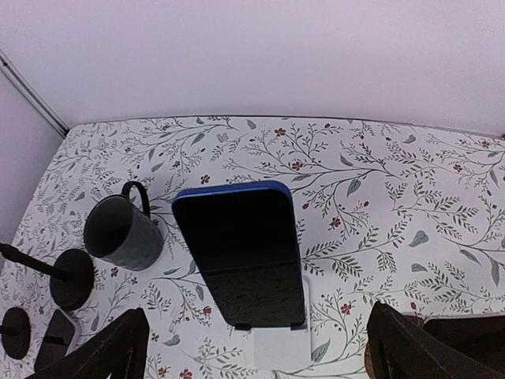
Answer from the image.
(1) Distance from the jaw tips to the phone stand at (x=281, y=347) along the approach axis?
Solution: 4.2 inches in the pointing direction.
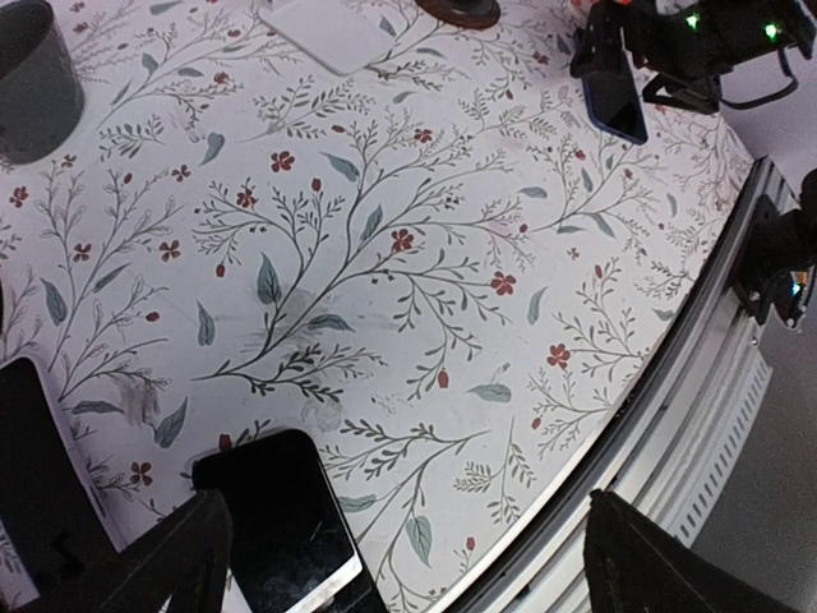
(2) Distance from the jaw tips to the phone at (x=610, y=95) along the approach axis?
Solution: 14.4 inches in the pointing direction.
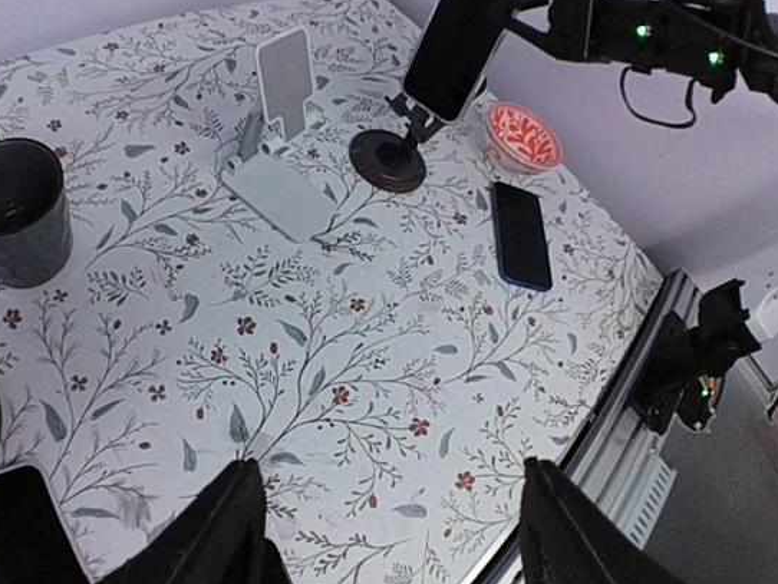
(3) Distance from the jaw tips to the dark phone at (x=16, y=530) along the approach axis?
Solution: 1.9 inches in the pointing direction.
